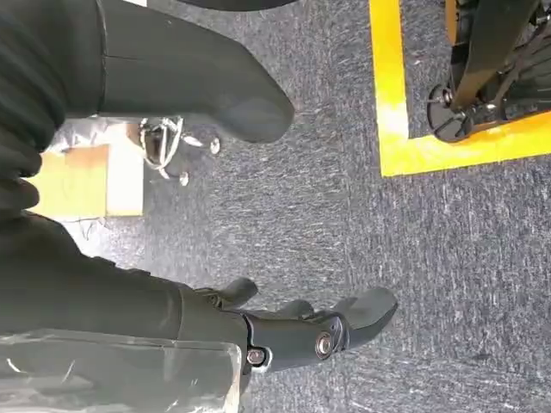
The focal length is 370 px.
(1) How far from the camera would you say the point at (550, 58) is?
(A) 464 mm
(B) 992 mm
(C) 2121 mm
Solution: (A) 464 mm
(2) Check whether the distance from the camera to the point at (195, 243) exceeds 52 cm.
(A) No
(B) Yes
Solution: (B) Yes
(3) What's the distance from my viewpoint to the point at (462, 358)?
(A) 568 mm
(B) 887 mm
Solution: (A) 568 mm
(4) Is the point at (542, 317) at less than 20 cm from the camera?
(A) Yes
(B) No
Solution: (B) No
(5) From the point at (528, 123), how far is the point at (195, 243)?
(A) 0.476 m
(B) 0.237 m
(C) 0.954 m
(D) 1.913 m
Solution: (C) 0.954 m
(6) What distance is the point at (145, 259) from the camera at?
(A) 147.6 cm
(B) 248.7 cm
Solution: (A) 147.6 cm
